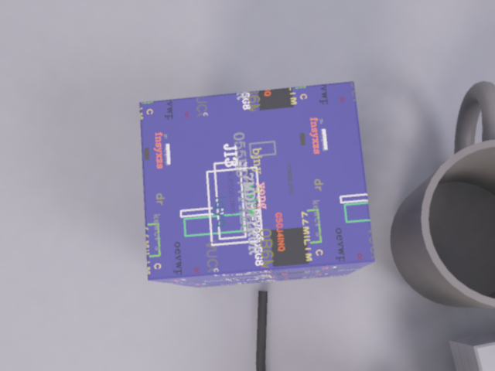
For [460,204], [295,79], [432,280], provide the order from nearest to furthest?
[432,280]
[460,204]
[295,79]

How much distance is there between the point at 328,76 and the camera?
0.352 m

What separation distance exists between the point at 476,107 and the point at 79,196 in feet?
0.710

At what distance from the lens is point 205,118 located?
22.7 centimetres

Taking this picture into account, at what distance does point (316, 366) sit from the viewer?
32.3 cm

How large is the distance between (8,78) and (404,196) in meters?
0.239

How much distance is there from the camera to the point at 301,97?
0.226 meters

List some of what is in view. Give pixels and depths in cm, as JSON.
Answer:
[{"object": "box", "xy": [254, 187], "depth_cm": 22.1}]

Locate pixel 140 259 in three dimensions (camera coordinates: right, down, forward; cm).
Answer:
(-5.9, 4.1, 34.0)

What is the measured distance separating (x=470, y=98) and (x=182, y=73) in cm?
15.9

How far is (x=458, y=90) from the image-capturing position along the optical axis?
34.5 centimetres

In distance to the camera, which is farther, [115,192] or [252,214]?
[115,192]

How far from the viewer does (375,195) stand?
13.27 inches

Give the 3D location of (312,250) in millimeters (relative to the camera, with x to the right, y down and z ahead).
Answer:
(23, 23, 216)

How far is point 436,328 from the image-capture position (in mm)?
322

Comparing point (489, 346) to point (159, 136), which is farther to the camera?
point (489, 346)

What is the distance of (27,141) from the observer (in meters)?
0.357

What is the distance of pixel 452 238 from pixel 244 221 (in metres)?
0.154
